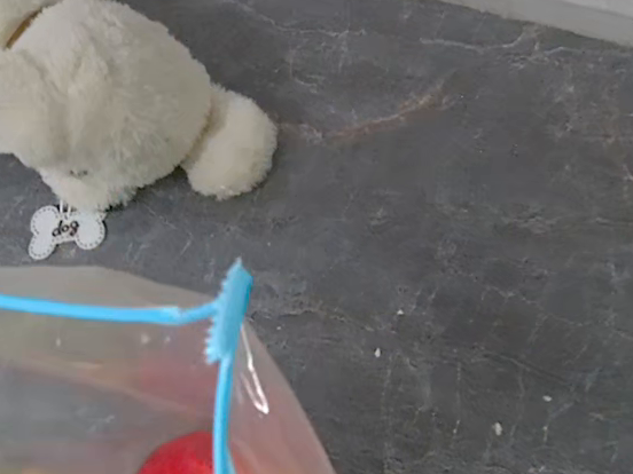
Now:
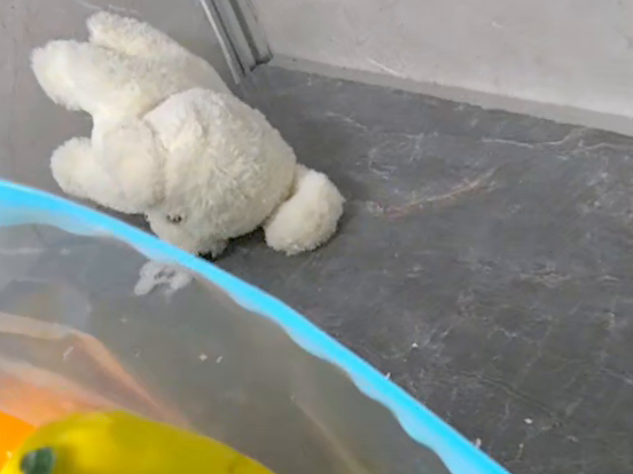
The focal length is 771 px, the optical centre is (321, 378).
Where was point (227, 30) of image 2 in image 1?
out of view
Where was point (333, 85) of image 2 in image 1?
out of view
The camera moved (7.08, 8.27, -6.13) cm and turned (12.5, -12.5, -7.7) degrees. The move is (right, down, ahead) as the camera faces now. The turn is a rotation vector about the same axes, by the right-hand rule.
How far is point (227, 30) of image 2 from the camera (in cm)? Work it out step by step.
Match in image 1: out of view, so can't triangulate
Estimated depth ≈ 77.9 cm
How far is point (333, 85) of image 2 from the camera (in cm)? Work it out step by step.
Match in image 1: out of view, so can't triangulate
Estimated depth ≈ 67.0 cm
